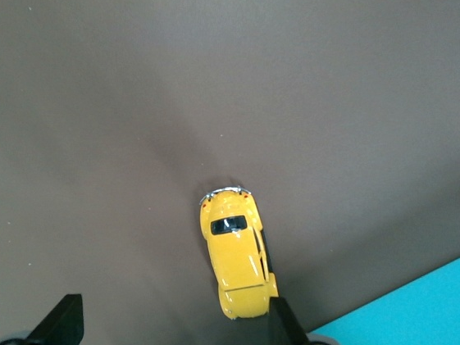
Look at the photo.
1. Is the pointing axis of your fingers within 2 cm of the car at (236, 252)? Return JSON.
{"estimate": false}
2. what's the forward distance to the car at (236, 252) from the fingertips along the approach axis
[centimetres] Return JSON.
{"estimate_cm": 6.8}
